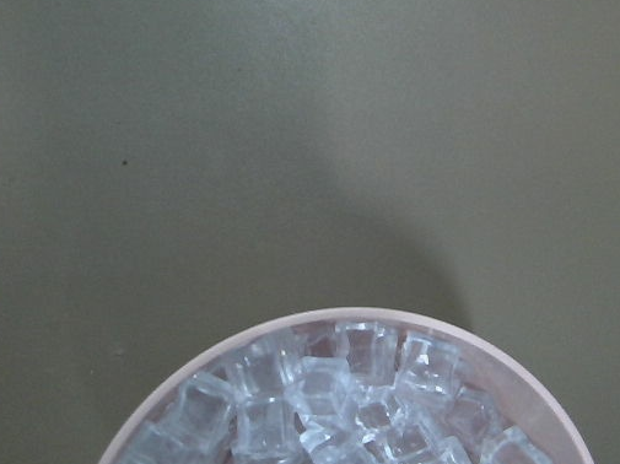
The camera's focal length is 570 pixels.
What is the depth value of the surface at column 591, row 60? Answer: It's 0.307 m away.
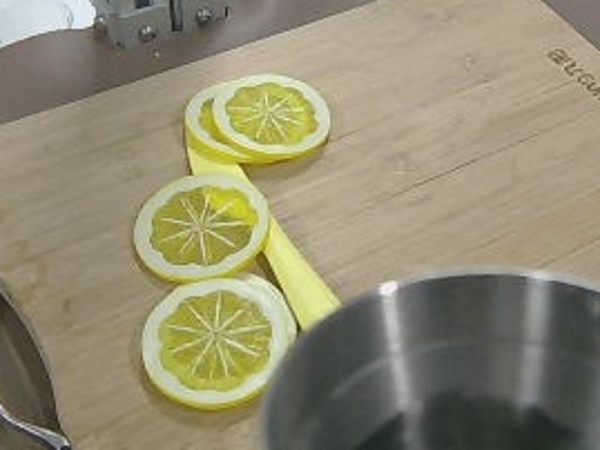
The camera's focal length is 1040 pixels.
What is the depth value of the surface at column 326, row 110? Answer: It's 0.506 m away.
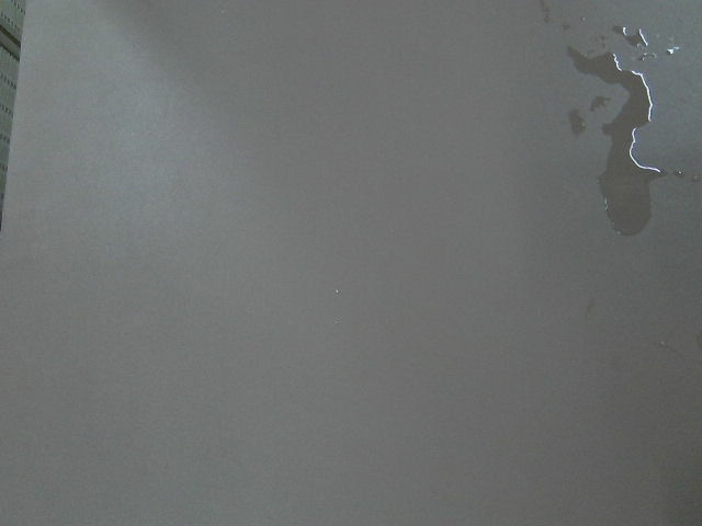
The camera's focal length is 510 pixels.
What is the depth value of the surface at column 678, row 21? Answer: It's 0.412 m away.
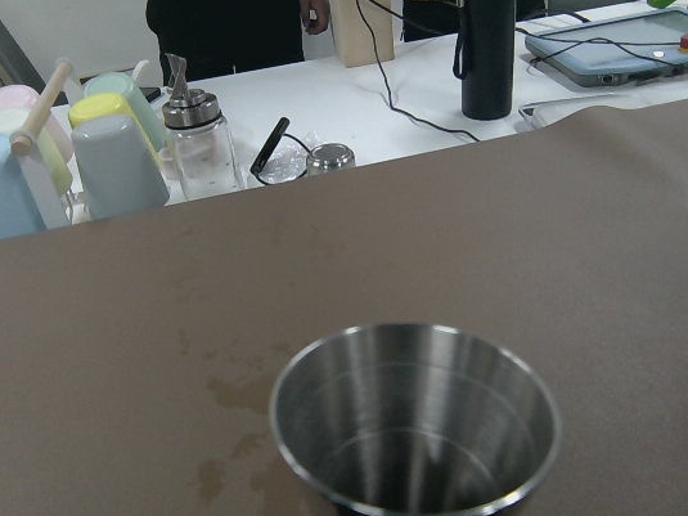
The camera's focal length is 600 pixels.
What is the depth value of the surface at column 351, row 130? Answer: It's 0.862 m away.
